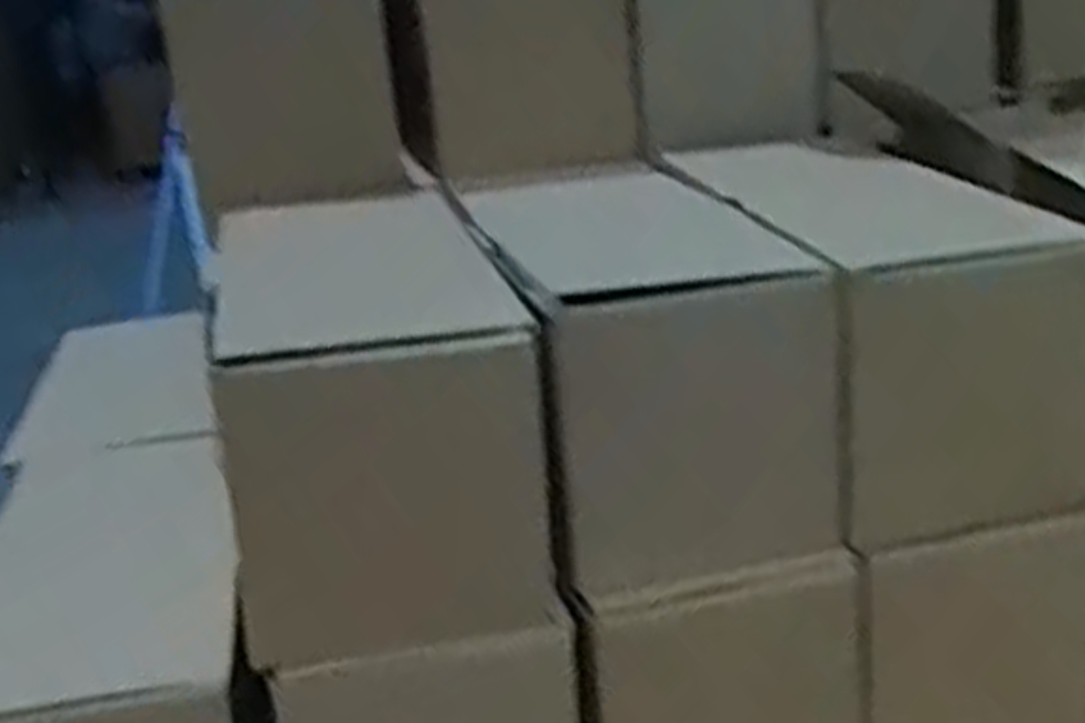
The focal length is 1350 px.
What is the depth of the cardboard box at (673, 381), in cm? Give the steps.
Edges: (646, 170), (646, 589)
Physical size ≈ 15.6 cm
Size in pixels = 589 − 170 = 419 px
Depth = focal length × physical size ÷ size in pixels = 1350 × 15.6 ÷ 419 = 50.3 cm
